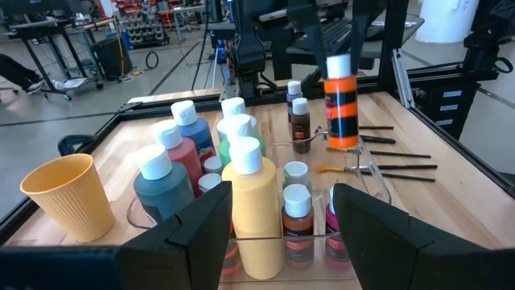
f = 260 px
Aligning the TCP with the green bottle at (x=238, y=123) requires a shift to the left.
Aligning the TCP with the small purple bottle at (x=194, y=126) requires a shift to the left.
Aligning the TCP with the orange cup at (x=76, y=185) requires a shift to the left.
